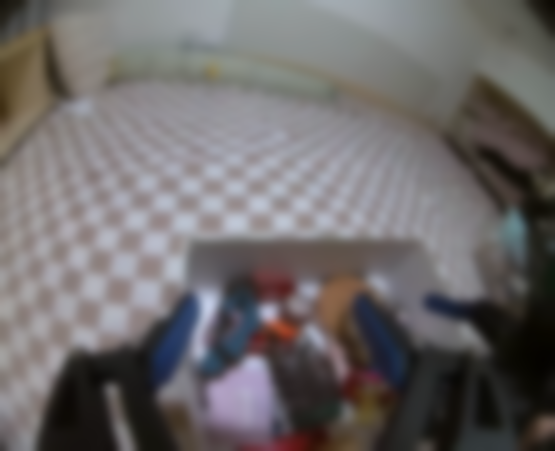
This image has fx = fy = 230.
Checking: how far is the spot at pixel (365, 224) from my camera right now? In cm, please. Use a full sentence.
Measured from the camera, the spot at pixel (365, 224) is 42.7 centimeters away.
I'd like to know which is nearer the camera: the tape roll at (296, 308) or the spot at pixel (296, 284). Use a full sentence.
Of the tape roll at (296, 308) and the spot at pixel (296, 284), the lower depth value goes to the tape roll at (296, 308).
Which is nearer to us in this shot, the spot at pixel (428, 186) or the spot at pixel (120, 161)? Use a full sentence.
Of the spot at pixel (120, 161) and the spot at pixel (428, 186), the one nearer the lens is the spot at pixel (120, 161).
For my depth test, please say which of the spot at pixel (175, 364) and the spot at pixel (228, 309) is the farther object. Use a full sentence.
Between the spot at pixel (175, 364) and the spot at pixel (228, 309), the one lying at greater depth is the spot at pixel (228, 309).
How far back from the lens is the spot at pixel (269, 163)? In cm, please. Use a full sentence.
The spot at pixel (269, 163) has a depth from the camera of 45.4 centimeters.
